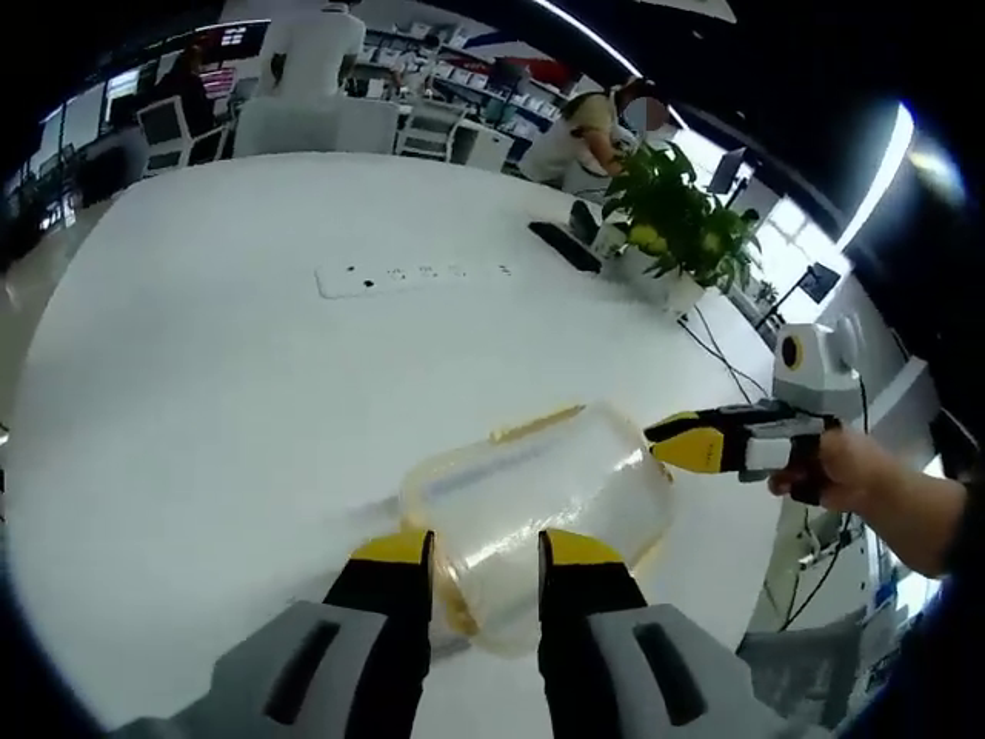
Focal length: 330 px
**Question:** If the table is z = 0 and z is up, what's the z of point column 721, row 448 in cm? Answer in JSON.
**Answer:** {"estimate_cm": 12.6}

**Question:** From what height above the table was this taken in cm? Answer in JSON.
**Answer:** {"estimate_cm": 21.0}

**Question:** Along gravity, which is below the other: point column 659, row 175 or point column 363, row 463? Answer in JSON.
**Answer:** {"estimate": "point column 363, row 463"}

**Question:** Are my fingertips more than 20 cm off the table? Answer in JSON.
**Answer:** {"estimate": false}

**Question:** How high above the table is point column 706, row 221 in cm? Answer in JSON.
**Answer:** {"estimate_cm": 22.4}

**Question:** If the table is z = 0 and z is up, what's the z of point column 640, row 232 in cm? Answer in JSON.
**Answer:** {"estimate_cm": 12.6}

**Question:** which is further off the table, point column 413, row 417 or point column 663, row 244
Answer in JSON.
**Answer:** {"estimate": "point column 663, row 244"}

